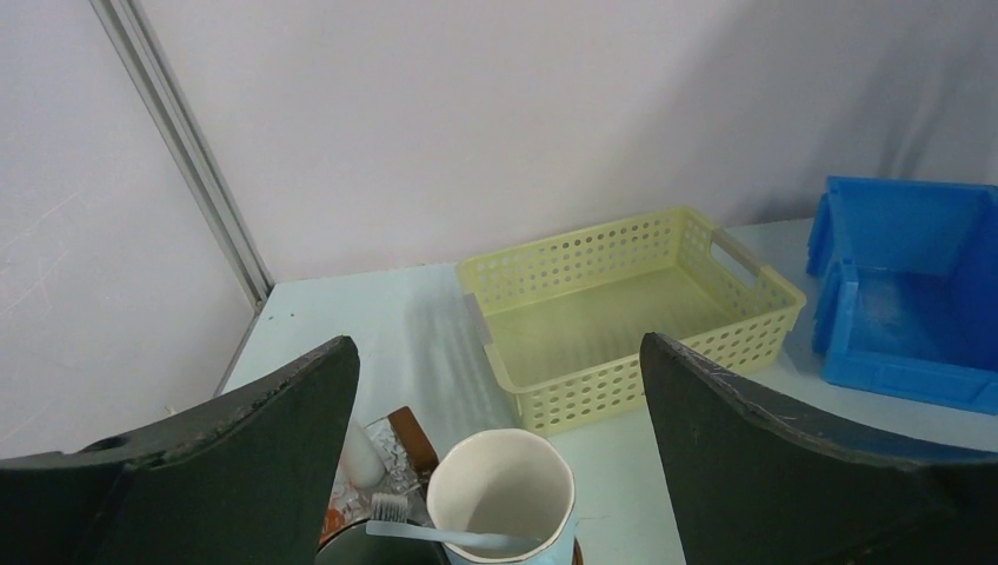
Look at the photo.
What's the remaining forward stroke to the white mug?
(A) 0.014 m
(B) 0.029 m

(B)

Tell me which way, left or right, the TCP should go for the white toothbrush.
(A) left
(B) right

(A)

